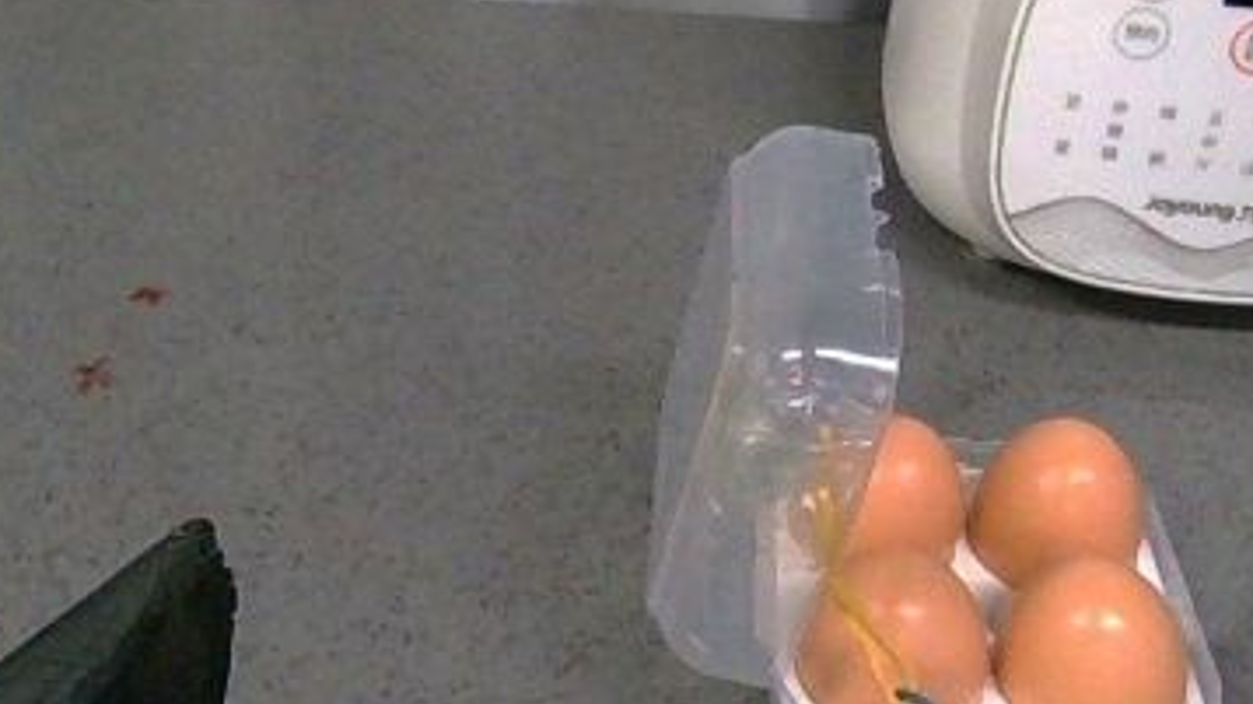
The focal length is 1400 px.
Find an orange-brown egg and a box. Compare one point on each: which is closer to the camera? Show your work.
Orange-brown egg: at (1090, 660), depth ≈ 28.8 cm
Box: at (789, 348), depth ≈ 23.7 cm
Depths: 23.7 < 28.8
Answer: box
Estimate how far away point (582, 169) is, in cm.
57.8
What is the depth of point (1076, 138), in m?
0.450
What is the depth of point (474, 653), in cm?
34.9
